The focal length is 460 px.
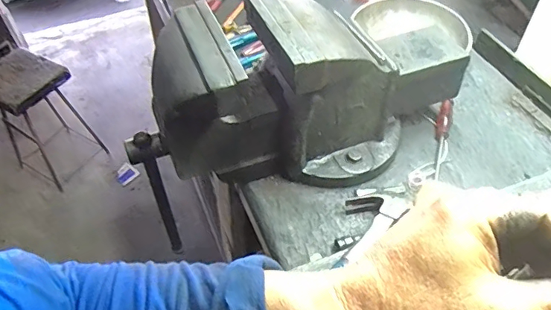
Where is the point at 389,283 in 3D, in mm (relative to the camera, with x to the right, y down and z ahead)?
(63, 71, 257)

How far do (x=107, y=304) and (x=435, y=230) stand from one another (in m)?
0.23

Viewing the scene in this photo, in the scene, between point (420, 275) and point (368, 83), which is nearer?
point (420, 275)

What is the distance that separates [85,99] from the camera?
218.9cm

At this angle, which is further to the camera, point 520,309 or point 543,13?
point 543,13

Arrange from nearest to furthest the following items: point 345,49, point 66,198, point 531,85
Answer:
point 345,49
point 531,85
point 66,198

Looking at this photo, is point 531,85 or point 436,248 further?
point 531,85

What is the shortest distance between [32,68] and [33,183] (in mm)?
546

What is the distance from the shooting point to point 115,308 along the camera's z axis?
0.32 m

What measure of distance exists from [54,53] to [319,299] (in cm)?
254.1

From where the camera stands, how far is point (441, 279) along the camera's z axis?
9.73 inches

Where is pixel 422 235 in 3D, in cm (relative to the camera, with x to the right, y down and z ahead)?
(8.2, 4.4, 25.8)

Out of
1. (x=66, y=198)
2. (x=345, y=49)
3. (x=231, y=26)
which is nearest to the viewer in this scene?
(x=345, y=49)

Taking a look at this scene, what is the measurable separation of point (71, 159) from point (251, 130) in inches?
57.34

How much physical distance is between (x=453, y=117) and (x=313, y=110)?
356 mm

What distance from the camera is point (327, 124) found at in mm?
723

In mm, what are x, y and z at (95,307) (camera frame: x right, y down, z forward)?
(-129, 109, 322)

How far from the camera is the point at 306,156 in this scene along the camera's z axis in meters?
0.76

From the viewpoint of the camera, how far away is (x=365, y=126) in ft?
2.53

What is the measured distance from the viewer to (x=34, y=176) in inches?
74.50

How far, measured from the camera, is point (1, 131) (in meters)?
2.10

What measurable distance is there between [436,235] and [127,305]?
8.45 inches

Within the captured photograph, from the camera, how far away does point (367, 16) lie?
1.07m
